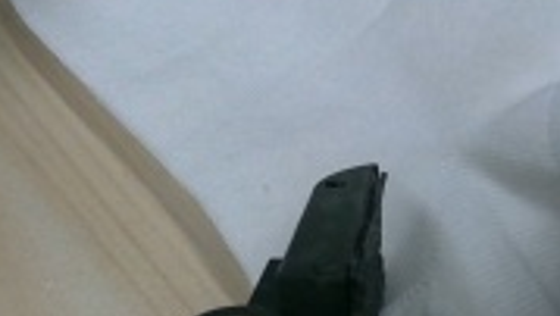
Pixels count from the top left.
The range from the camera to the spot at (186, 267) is 12.8 centimetres.
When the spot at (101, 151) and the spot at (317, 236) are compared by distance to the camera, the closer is the spot at (317, 236).
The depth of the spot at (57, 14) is 16.6 centimetres.
